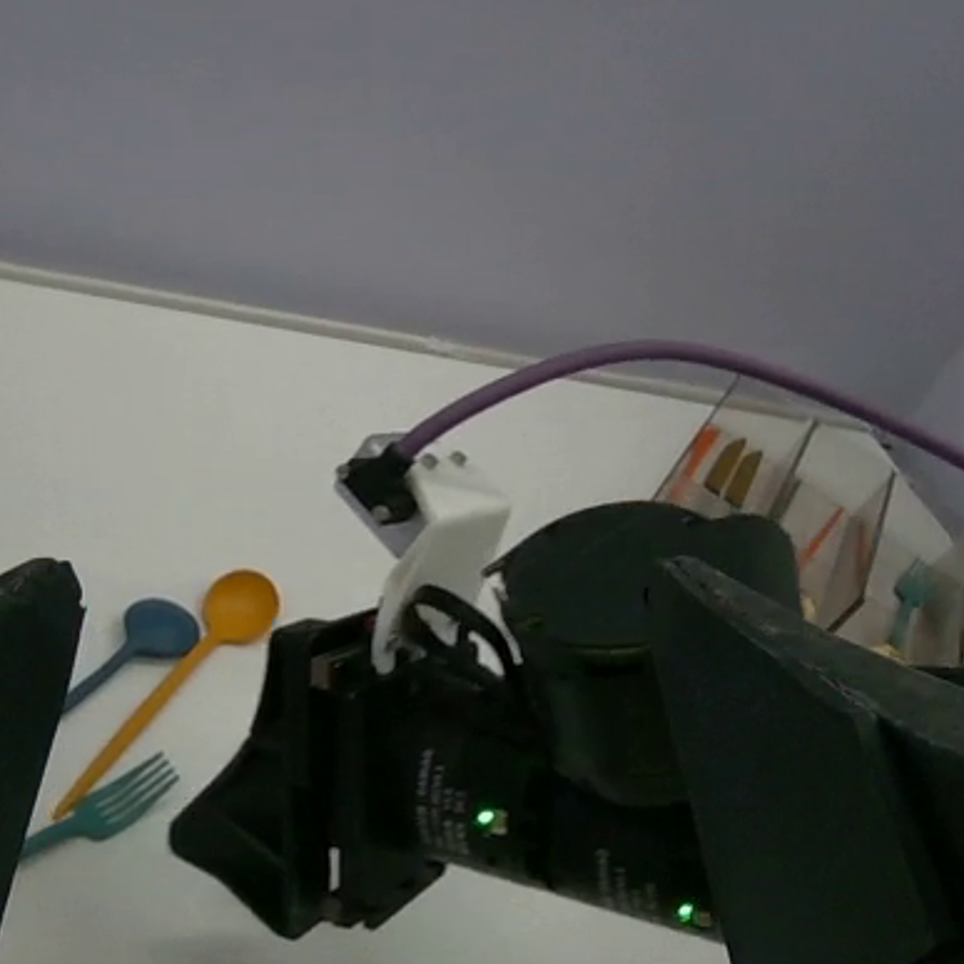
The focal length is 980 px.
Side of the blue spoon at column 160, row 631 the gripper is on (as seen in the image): right
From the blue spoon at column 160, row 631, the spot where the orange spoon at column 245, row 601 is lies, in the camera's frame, 4.1 centimetres to the right, 1.2 centimetres up and 2.8 centimetres forward.
